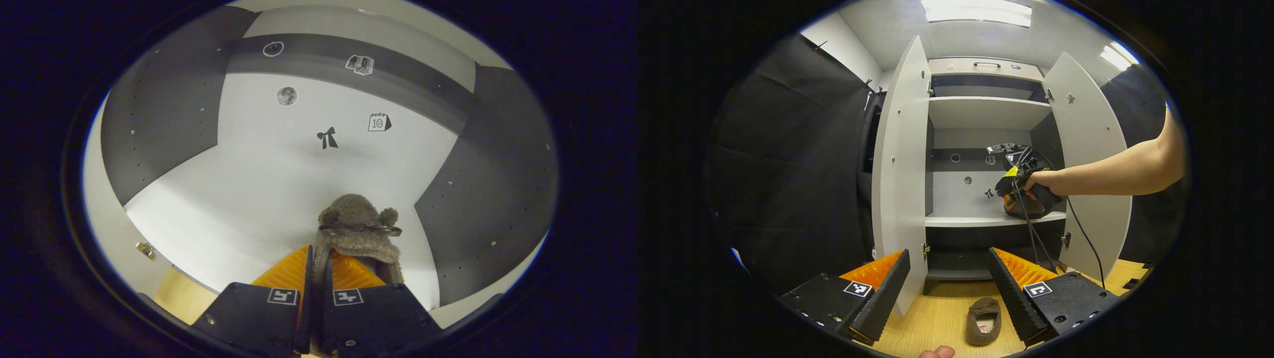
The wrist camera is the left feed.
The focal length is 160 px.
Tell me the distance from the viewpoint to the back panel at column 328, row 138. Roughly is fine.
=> 27cm.
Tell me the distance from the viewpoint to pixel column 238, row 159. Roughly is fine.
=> 30cm.
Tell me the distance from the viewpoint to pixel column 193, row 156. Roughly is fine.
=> 25cm.
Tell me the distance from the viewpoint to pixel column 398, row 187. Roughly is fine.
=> 30cm.
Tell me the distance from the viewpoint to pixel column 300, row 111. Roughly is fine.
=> 25cm.
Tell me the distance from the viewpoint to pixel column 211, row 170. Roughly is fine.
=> 25cm.
